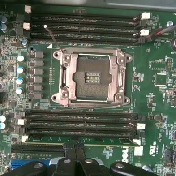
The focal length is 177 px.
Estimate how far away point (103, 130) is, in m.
0.230
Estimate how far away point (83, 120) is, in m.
0.229
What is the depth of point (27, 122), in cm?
22.0
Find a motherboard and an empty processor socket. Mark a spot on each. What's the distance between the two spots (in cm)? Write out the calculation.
Motherboard: pixel (163, 96), depth ≈ 23.4 cm
Empty processor socket: pixel (90, 77), depth ≈ 22.8 cm
Difference in the image plane ≈ 10.1 cm
Depth difference = 23.4 - 22.8 = 0.6 cm
Straight-line distance = sqrt(difference in the image plane^2 + depth difference^2) = sqrt(10.1^2 + 0.6^2) = 10.1 cm
